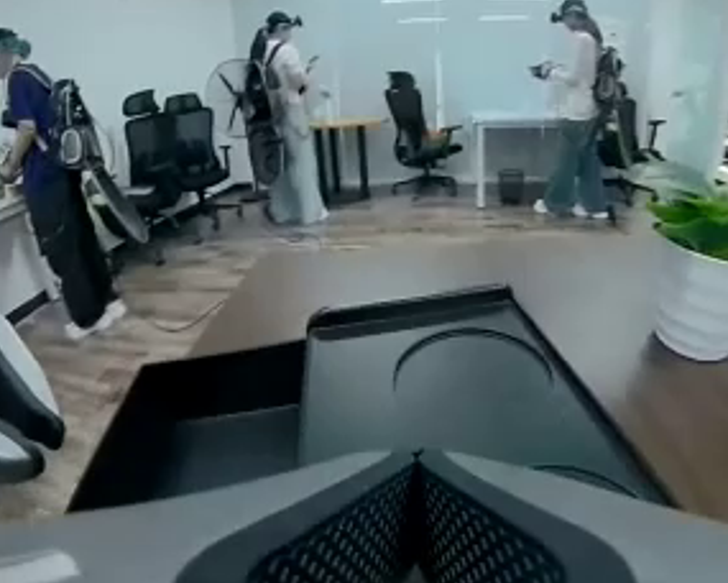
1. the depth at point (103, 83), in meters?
2.442 m
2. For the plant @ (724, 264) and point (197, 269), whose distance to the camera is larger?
point (197, 269)
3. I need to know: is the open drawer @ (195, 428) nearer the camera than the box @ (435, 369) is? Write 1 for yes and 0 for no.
0
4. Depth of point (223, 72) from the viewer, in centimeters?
349.8 cm
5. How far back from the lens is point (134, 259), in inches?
109.5 in
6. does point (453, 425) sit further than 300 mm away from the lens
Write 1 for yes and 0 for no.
0
